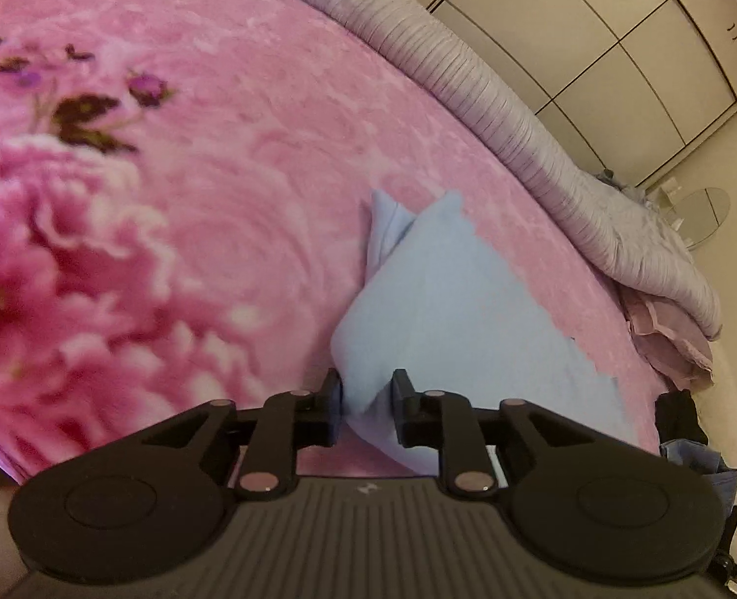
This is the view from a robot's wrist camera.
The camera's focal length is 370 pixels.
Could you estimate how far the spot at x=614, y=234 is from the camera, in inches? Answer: 32.0 in.
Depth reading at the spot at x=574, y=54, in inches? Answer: 57.7 in.
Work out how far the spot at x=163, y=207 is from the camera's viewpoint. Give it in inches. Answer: 6.1 in.
